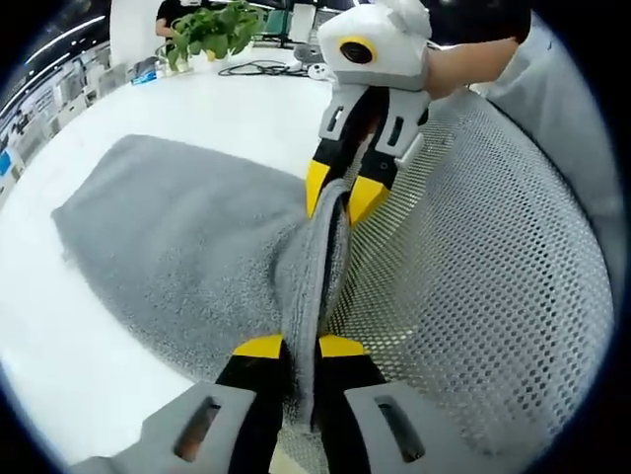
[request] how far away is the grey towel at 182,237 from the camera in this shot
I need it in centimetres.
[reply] 14.4 centimetres.
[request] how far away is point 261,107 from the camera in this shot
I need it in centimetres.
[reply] 31.8 centimetres.
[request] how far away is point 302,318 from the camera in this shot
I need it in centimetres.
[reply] 10.0 centimetres.
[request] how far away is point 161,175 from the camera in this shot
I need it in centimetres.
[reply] 19.2 centimetres.
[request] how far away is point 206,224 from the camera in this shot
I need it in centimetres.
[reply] 15.7 centimetres.
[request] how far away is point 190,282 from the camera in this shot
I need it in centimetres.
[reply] 12.5 centimetres.
